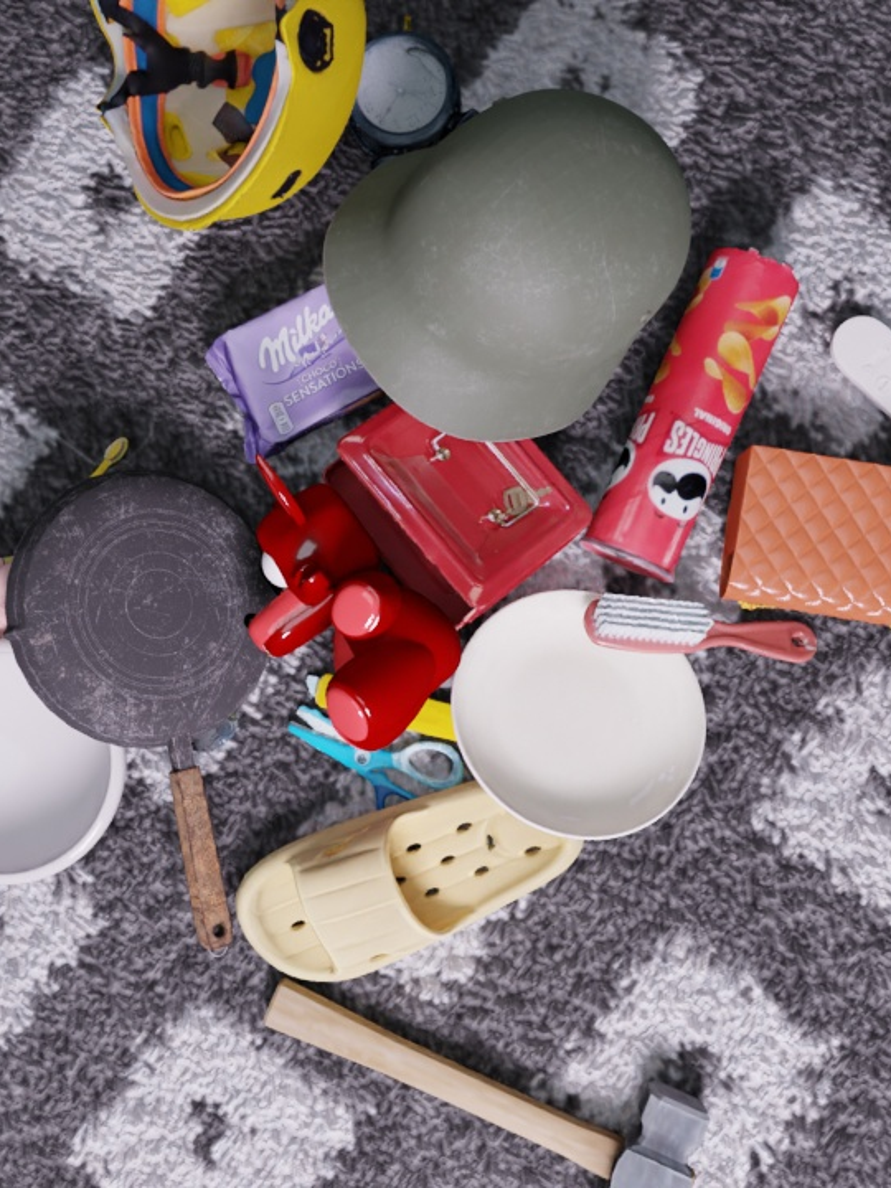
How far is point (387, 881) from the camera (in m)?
1.036
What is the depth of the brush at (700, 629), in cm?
107.5
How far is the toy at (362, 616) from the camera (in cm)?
104.3
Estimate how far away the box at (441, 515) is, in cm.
108.5
